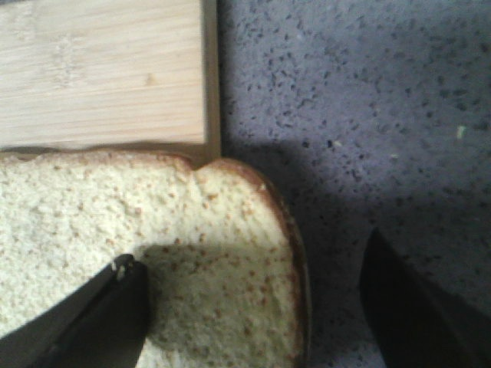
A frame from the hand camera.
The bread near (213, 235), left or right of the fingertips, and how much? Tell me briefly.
Roughly 12 mm to the left.

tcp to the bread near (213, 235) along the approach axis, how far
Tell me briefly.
Approx. 8 mm.

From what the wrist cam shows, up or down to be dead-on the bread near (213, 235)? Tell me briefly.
Needs to go up.

